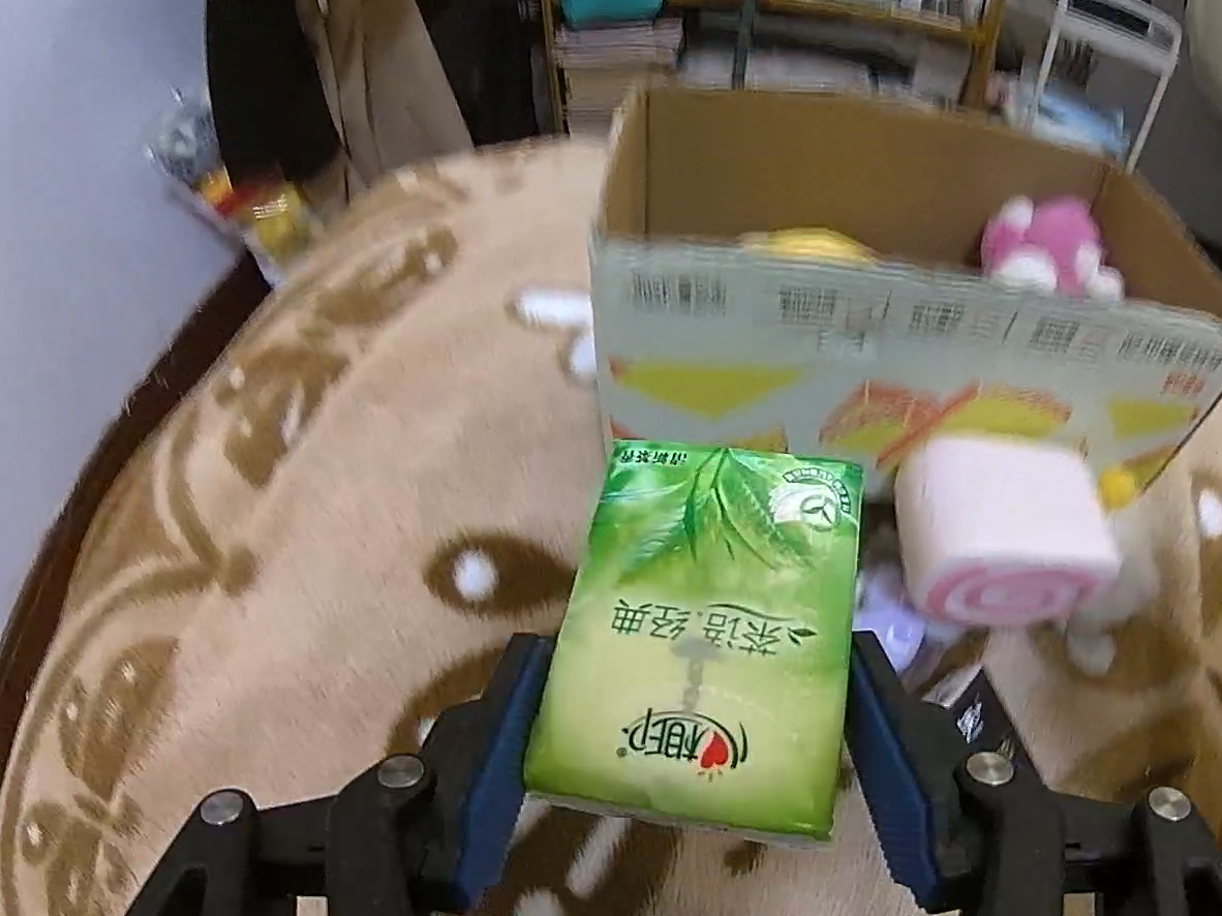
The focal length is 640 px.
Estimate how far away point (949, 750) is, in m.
0.081
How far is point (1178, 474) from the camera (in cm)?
26.9
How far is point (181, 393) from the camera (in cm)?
87.1
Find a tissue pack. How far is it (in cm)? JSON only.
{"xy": [705, 627], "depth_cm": 10.5}
